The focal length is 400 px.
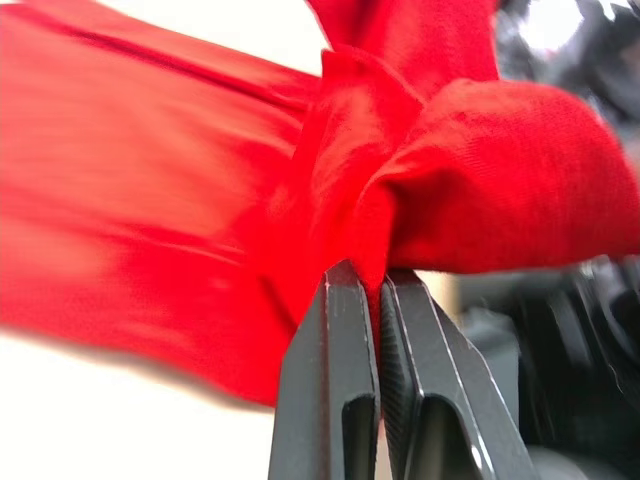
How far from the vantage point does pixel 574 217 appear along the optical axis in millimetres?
76

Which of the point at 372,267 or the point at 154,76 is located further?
the point at 154,76

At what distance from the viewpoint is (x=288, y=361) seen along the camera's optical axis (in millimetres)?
63

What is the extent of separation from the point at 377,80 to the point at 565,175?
0.075 metres

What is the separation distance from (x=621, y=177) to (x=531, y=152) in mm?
18

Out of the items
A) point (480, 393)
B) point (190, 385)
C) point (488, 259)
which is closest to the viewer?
point (480, 393)

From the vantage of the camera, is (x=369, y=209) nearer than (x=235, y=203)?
Yes

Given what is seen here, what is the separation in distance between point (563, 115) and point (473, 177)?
0.070 ft

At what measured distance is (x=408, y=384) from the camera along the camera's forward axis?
0.060 meters

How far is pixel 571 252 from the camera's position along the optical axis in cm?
8.0

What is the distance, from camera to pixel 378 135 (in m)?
0.118

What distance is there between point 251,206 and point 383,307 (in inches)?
6.15

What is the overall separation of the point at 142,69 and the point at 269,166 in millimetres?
126

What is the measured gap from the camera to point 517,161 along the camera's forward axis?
73 mm

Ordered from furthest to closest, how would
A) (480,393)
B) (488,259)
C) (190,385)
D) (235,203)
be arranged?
1. (235,203)
2. (190,385)
3. (488,259)
4. (480,393)

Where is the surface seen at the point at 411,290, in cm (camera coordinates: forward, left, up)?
(7.2, -1.7, -0.9)

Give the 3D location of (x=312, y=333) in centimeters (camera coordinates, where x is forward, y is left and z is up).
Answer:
(6.6, 0.1, -1.6)

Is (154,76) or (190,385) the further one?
(154,76)

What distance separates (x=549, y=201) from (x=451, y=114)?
2.6cm

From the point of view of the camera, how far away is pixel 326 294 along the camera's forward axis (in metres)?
0.071

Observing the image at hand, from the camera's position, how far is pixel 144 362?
0.468 feet

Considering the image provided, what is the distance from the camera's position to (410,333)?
0.214ft

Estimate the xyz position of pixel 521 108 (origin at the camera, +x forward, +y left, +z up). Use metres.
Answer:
(0.076, -0.039, 0.025)
